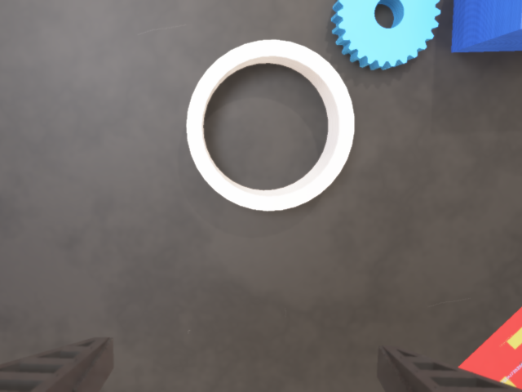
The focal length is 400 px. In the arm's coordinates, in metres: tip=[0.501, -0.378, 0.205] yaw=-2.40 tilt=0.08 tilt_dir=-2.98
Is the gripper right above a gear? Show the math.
Gear: pixel (380, 40)
Going straight down, the gripper lands at: (232, 244)
Offset right in the picture ≈ 0.081 m
Offset up in the picture ≈ 0.121 m
Picture right, in the arm's axes = (cos(yaw), sin(yaw)) = (cos(-2.40), sin(-2.40)) = (-0.737, -0.675)
Picture up, in the arm's axes = (-sin(yaw), cos(yaw)) = (0.675, -0.737)
Move = offset right × picture right + offset up × picture up = 0.081 × (-0.737, -0.675) + 0.121 × (0.675, -0.737) = (0.022, -0.144) m
New position = tip + move = (0.501, -0.378) + (0.022, -0.144) = (0.523, -0.522) m
Length of the move = √(0.022² + (-0.144)²) = 0.146 m
Lined up (within 0.02 m)? 0.146 ≥ 0.02, so no
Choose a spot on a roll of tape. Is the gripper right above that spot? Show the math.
Roll of tape: pixel (334, 113)
Going straight down, the gripper lands at: (232, 244)
Offset right in the picture ≈ 0.057 m
Offset up in the picture ≈ 0.081 m
Picture right, in the arm's axes = (cos(yaw), sin(yaw)) = (cos(-2.40), sin(-2.40)) = (-0.737, -0.675)
Picture up, in the arm's axes = (-sin(yaw), cos(yaw)) = (0.675, -0.737)
Move = offset right × picture right + offset up × picture up = 0.057 × (-0.737, -0.675) + 0.081 × (0.675, -0.737) = (0.013, -0.098) m
New position = tip + move = (0.501, -0.378) + (0.013, -0.098) = (0.514, -0.476) m
Length of the move = √(0.013² + (-0.098)²) = 0.099 m
Lined up (within 0.02 m)? 0.099 ≥ 0.02, so no
